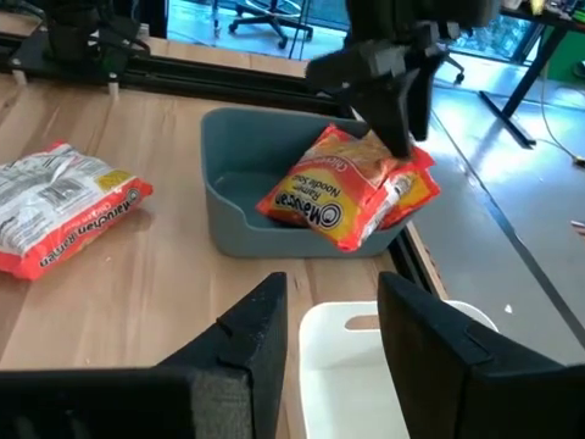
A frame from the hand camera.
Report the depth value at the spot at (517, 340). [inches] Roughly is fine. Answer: ~58 inches
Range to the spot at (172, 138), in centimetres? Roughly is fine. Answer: ~47 centimetres
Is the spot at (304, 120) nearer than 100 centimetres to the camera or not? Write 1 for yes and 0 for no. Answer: 1
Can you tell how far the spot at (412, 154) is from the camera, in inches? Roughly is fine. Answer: ~13 inches
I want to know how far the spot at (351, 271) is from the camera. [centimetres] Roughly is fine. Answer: ~38 centimetres
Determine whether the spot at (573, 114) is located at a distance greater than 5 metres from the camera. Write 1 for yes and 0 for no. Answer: 0
